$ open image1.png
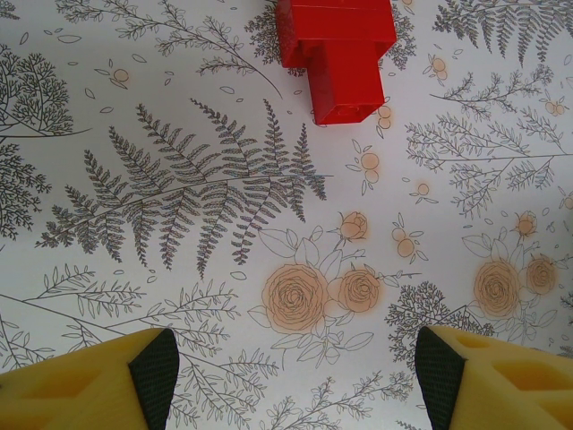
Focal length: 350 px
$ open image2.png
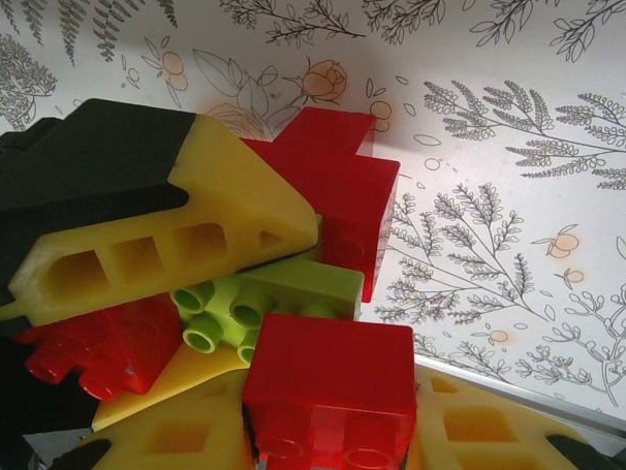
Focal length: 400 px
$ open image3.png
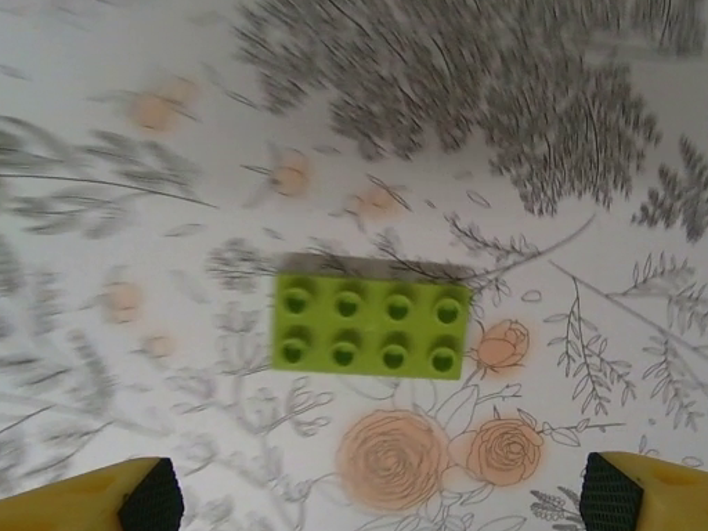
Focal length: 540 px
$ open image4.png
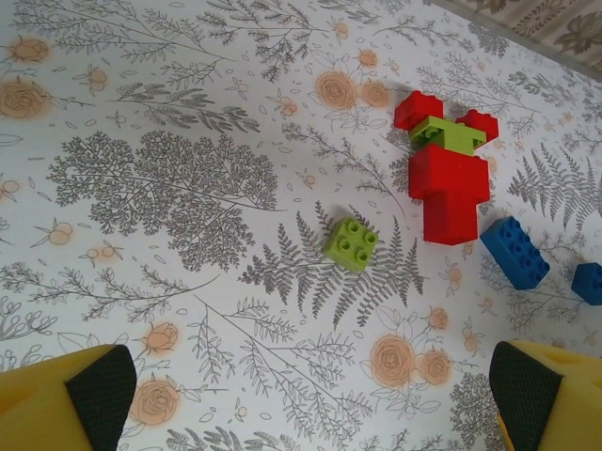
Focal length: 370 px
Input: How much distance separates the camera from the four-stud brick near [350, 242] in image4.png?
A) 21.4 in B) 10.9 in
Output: B
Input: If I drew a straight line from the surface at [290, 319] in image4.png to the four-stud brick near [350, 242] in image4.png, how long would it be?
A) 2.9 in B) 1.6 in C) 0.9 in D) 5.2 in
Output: A
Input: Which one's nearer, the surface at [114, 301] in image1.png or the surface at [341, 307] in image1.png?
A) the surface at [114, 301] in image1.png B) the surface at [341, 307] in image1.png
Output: A
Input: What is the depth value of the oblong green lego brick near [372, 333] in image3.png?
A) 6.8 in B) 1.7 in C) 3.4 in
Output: A
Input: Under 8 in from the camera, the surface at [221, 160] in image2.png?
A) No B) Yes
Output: B
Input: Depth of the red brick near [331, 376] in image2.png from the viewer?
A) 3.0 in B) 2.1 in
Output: A
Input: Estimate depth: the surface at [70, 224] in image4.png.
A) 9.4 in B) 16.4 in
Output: A
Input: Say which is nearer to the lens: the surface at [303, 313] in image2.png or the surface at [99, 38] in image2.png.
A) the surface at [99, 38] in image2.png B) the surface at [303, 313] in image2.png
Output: B
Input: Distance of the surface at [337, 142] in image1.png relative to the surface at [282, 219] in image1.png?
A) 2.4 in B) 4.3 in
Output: A
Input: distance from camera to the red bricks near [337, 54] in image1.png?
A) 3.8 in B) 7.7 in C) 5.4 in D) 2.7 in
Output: B
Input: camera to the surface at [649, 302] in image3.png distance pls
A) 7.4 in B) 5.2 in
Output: A
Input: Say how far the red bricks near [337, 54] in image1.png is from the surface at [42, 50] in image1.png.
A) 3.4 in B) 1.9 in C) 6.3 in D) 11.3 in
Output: C
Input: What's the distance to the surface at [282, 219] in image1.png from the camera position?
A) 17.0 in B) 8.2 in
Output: B
